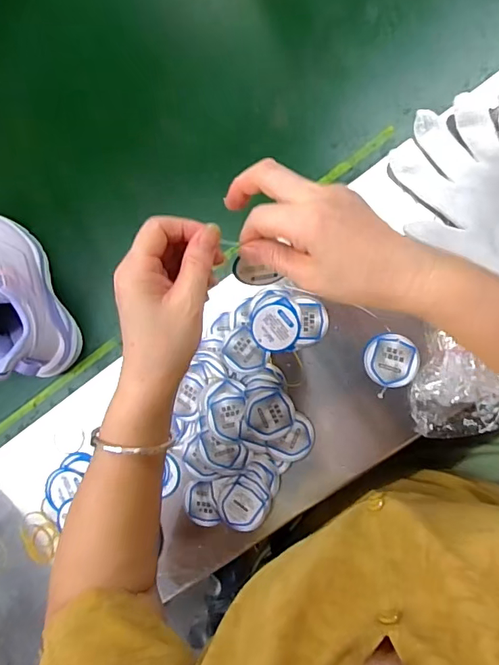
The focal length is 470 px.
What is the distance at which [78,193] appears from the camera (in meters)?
0.54

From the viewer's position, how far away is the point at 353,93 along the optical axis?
0.50 metres

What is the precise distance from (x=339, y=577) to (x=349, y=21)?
1.743 ft

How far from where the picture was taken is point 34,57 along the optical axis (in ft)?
1.78

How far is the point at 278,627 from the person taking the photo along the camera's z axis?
11.19 inches

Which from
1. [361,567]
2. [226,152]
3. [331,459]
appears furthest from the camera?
[331,459]

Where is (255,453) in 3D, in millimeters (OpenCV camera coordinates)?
(6, 118, 452)

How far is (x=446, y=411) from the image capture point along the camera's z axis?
0.42m

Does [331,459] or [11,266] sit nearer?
[11,266]

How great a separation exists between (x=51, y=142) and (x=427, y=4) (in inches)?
17.05

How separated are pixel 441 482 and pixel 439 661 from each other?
0.28 m

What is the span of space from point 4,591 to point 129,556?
0.754ft

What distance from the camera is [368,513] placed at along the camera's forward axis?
37.3cm

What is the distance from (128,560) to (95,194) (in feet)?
1.26

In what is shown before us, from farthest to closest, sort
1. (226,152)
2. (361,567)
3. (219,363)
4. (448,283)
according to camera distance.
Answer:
(226,152)
(219,363)
(361,567)
(448,283)

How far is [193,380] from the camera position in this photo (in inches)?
18.38

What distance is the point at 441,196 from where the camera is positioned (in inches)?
17.22

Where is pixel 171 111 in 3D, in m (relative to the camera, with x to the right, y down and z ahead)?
(-0.088, -0.250, 0.526)

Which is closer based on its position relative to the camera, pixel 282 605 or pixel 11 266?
pixel 282 605

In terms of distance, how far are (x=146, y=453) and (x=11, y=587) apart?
0.950ft

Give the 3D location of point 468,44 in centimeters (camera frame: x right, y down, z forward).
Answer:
(22.4, -29.4, 47.5)

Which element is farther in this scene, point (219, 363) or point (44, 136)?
point (44, 136)

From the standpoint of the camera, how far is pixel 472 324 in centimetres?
28.3
